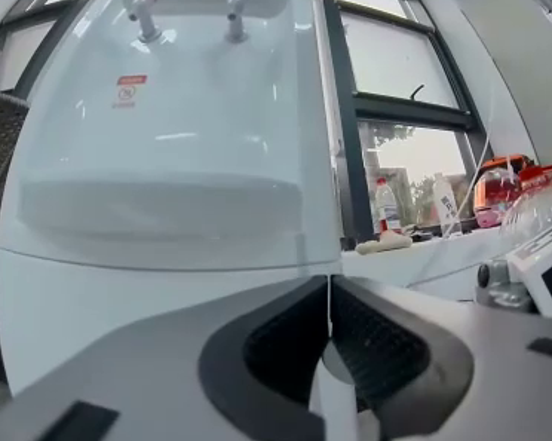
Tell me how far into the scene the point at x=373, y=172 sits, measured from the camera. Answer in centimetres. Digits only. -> 91.7
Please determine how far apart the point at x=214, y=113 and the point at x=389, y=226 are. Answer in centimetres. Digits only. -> 60.0
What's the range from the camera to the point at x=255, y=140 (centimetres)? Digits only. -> 18.5
